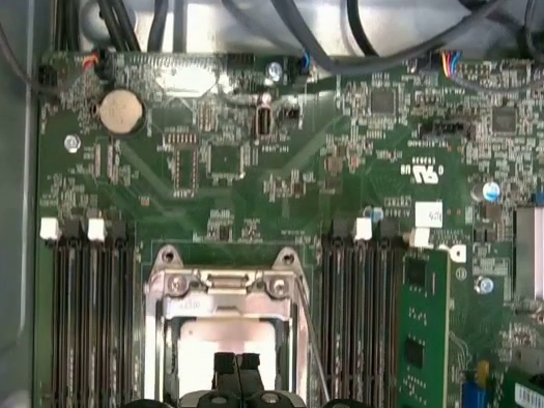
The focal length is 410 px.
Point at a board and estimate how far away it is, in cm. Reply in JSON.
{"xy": [255, 155], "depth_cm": 19.3}
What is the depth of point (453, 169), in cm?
19.3
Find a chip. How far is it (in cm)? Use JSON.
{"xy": [382, 104], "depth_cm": 19.3}
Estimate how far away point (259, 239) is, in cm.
19.2
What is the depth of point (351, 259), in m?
0.188
